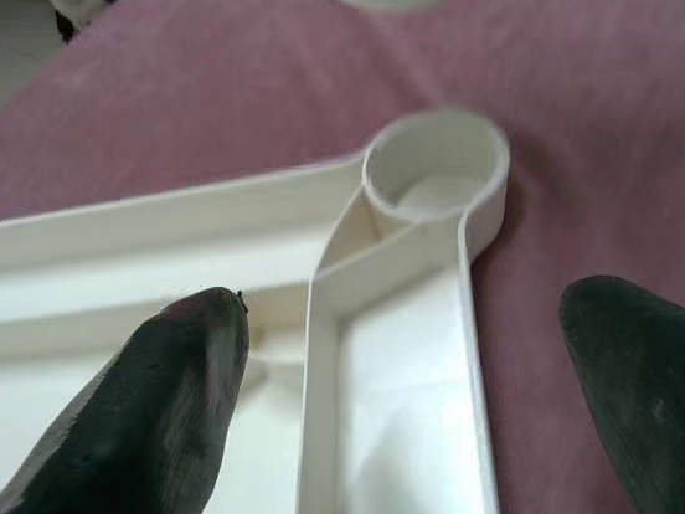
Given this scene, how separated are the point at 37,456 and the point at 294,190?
17.6 centimetres

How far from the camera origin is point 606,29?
0.271m

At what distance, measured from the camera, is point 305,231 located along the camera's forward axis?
23.2 centimetres

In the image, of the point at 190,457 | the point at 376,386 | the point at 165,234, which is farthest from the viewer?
the point at 165,234

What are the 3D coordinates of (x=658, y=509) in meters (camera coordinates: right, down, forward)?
(0.043, 0.034, 0.065)

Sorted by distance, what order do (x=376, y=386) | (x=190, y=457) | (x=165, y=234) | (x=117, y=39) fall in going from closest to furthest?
(x=190, y=457) → (x=376, y=386) → (x=165, y=234) → (x=117, y=39)

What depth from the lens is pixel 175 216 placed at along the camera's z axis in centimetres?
25.3

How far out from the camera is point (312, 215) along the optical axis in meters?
0.230

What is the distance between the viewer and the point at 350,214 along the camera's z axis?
0.661 feet

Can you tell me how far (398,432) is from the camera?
16.2 cm

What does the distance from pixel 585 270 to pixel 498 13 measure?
0.642ft

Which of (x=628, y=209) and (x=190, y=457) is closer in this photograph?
(x=190, y=457)

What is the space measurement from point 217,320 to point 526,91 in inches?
9.30

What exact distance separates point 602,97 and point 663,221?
8.2 cm

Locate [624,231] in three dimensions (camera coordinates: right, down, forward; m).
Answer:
(0.111, -0.010, 0.193)

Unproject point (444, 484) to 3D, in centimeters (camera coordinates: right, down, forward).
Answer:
(3.1, 6.8, 14.8)

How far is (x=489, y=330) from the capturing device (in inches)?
7.22

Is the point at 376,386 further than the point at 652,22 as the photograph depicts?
No

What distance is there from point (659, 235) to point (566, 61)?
12.4cm

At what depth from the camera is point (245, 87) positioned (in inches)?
13.64

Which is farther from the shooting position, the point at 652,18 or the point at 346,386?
the point at 652,18

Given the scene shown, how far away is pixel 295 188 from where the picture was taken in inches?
8.93

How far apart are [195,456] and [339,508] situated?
101 millimetres
